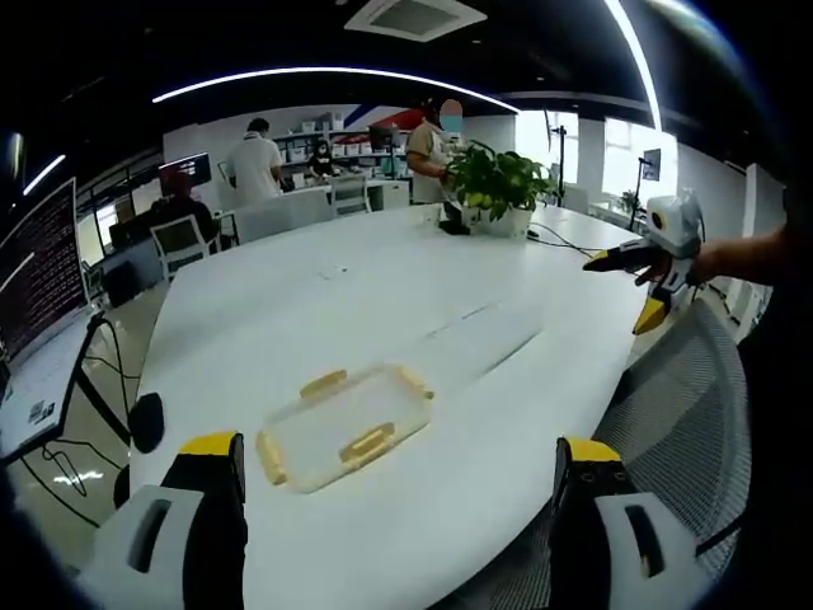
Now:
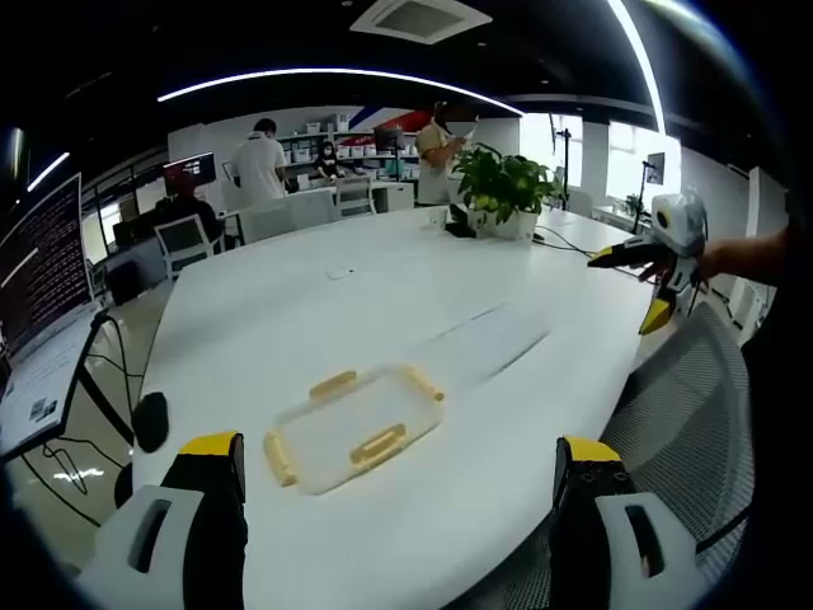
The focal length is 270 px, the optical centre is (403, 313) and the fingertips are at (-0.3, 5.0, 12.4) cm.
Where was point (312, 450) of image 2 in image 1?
[303, 449]
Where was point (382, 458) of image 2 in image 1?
[372, 456]
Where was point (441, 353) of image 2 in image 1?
[432, 352]
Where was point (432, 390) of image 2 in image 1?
[422, 389]
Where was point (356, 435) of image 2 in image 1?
[345, 433]
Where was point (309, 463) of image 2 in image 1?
[299, 461]
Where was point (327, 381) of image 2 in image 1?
[317, 381]
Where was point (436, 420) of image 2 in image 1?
[426, 418]
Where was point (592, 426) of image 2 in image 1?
[586, 423]
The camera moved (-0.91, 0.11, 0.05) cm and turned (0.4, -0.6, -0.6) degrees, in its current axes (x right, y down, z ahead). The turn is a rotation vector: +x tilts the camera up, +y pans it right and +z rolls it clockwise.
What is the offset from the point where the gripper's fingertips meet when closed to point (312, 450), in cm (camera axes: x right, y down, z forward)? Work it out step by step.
In image 1: (303, 449)
Lens distortion: too large to triangulate
Estimated depth: about 24.0 cm
Right of the camera: about -9.2 cm
Down from the camera: about 14.0 cm
Offset = (right, down, depth) - fingertips = (-9.2, 14.0, 24.0) - (-0.3, 5.0, 12.4) = (-8.9, 9.0, 11.6) cm
Would closing now pinch that exact spot? no
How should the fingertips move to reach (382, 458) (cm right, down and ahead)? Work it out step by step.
In image 1: (372, 456)
Lens distortion: too large to triangulate
Estimated depth: about 23.0 cm
Right of the camera: about -1.9 cm
Down from the camera: about 13.7 cm
Offset = (right, down, depth) - fingertips = (-1.9, 13.7, 23.0) - (-0.3, 5.0, 12.4) = (-1.6, 8.7, 10.6) cm
Would closing now pinch that exact spot? no
